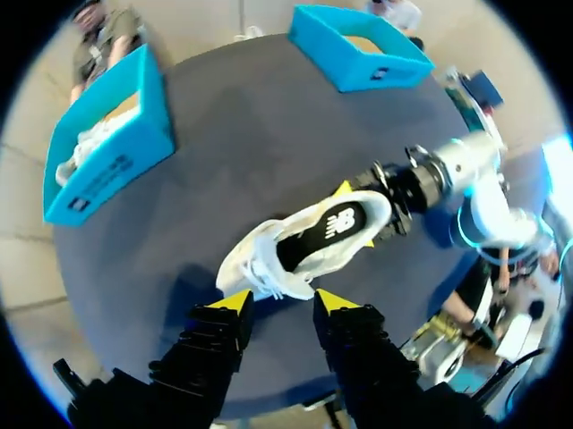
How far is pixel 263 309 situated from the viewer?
317mm

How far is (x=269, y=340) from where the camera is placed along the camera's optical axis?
31.1 centimetres

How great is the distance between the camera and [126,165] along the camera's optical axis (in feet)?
0.85

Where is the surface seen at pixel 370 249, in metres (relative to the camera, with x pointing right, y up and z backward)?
(0.171, -0.062, -0.349)

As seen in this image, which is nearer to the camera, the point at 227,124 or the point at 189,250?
the point at 189,250

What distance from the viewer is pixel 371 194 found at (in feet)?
0.80

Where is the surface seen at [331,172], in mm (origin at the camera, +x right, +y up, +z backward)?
(91, 90, -357)

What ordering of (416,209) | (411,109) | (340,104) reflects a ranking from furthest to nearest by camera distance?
(411,109) > (340,104) > (416,209)

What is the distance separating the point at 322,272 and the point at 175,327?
1.043ft

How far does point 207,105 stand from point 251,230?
0.974 ft

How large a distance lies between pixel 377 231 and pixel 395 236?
0.507 ft

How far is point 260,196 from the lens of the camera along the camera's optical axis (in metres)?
0.34

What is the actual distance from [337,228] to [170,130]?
0.39 m

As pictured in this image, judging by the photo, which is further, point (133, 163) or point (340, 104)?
point (340, 104)

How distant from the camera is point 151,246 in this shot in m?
0.30

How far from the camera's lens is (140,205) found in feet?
1.01

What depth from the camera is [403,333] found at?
33.8cm

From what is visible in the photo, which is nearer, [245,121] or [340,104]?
[245,121]

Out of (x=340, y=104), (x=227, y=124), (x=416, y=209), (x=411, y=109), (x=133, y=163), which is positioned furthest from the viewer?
(x=411, y=109)

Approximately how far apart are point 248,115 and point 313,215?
10.43 inches

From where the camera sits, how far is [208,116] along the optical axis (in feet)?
1.12

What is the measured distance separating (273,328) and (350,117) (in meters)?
0.48

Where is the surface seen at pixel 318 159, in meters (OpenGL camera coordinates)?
(0.065, 0.117, -0.356)
